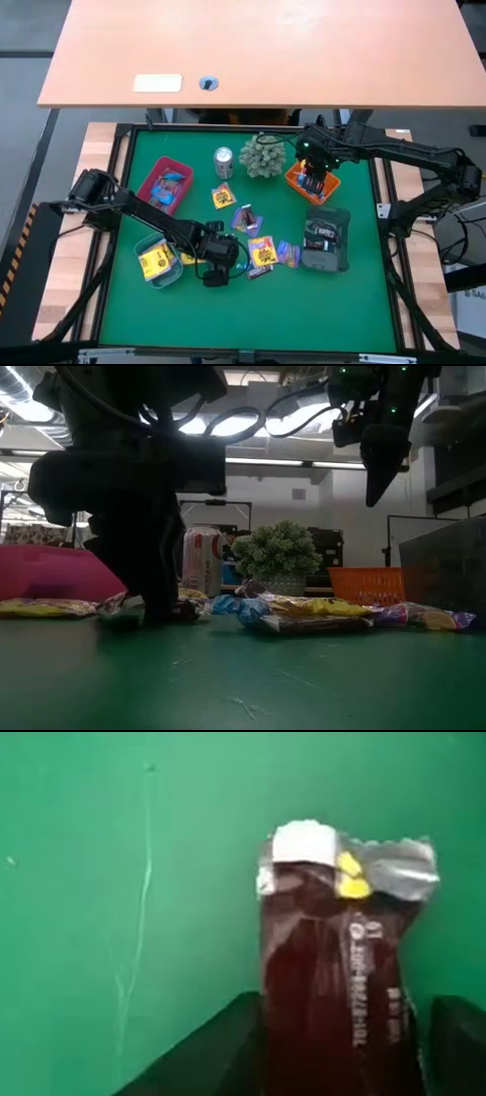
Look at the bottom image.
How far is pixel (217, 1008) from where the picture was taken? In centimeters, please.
11.1 centimeters
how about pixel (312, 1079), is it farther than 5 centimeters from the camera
Yes
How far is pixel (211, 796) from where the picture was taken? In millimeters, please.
111 millimeters
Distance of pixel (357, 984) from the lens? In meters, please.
0.091 meters
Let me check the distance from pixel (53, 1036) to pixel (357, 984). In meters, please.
0.057 meters
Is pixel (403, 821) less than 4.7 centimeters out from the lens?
No
